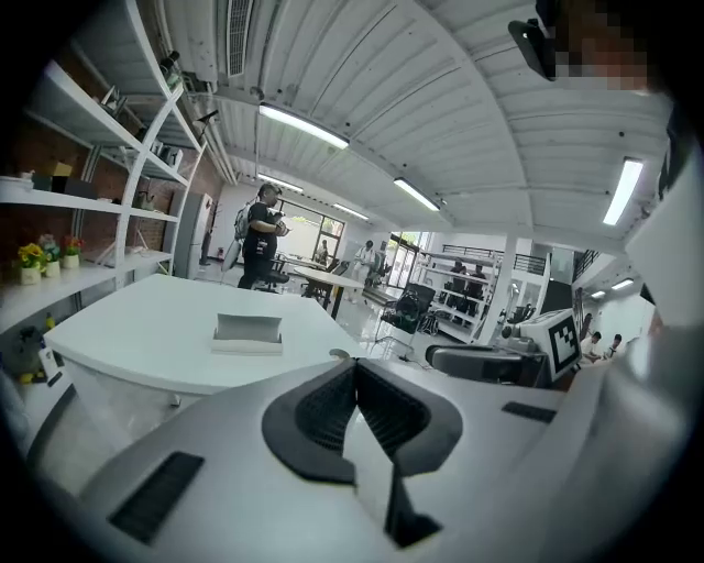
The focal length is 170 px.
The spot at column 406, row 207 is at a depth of 13.7 feet.
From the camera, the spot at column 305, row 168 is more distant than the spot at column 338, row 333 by 9.6 feet.
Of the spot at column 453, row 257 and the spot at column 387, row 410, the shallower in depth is the spot at column 387, row 410.
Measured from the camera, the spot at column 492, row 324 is 9.5 feet away.
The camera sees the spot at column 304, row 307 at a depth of 2.5 feet.
